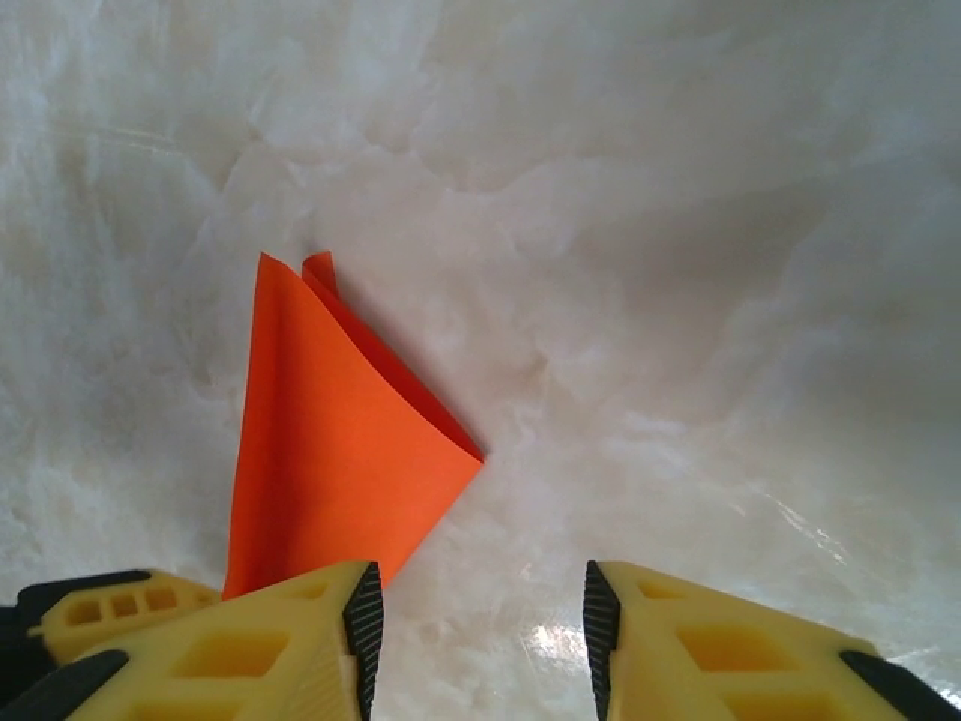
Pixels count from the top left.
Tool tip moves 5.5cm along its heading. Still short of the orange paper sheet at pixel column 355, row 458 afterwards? Yep
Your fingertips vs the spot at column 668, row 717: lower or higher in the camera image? Higher
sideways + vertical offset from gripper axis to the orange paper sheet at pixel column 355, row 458 Left: 4.0cm, then down: 3.5cm
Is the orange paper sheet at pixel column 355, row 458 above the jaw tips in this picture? Yep
